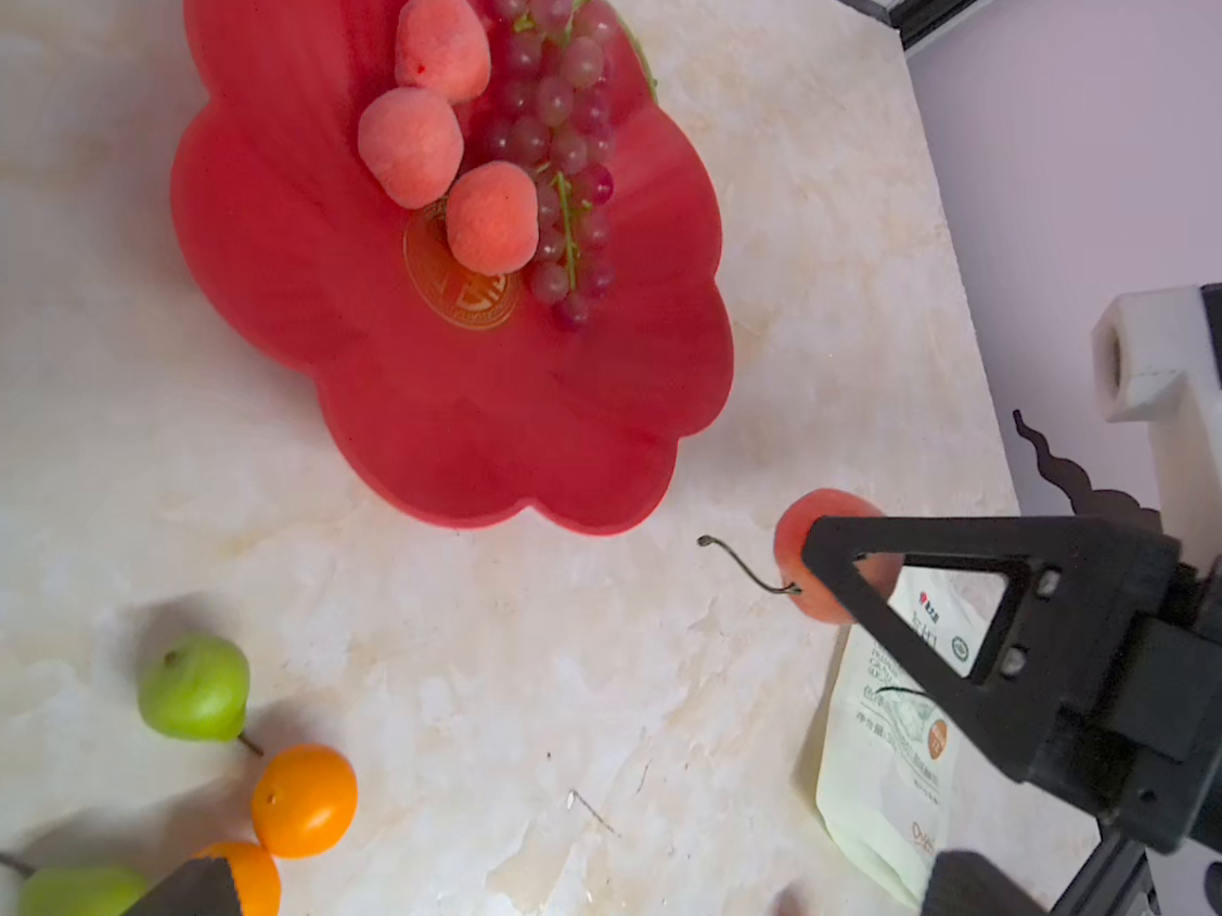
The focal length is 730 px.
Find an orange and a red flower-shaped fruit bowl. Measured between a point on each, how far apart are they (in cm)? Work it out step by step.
Orange: at (307, 791), depth ≈ 23.2 cm
Red flower-shaped fruit bowl: at (488, 412), depth ≈ 32.6 cm
Gap in the image plane ≈ 13.1 cm
Depth gap = 32.6 - 23.2 = 9.4 cm
Distance = √(gap in the image plane² + depth gap²) = √(13.1² + 9.4²) = 16.1 cm
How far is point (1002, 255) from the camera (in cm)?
69.5
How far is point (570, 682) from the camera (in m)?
0.33
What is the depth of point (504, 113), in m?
0.33
